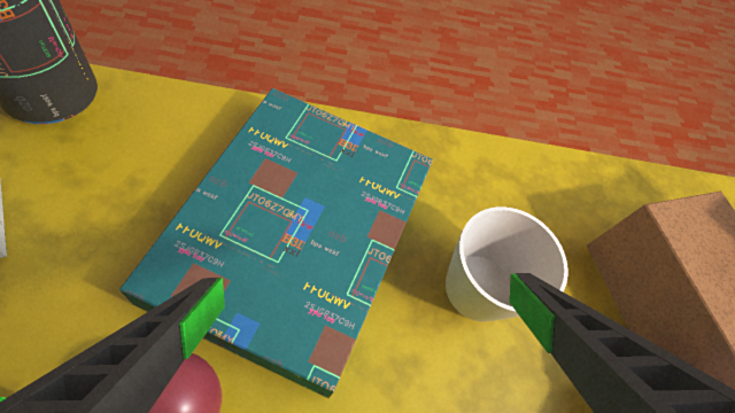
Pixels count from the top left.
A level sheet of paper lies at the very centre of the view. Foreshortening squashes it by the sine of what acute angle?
59 degrees
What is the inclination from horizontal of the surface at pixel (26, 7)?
90 degrees
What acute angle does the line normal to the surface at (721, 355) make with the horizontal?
0 degrees
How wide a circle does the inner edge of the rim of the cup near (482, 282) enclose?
5.3 centimeters
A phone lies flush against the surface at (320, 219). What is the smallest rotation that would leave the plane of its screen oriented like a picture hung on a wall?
90 degrees
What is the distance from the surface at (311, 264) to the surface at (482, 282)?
10.2 centimeters
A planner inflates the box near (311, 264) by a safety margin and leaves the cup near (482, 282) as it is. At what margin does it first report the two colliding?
3.0 centimeters
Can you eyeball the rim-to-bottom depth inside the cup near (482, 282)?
4.4 centimeters
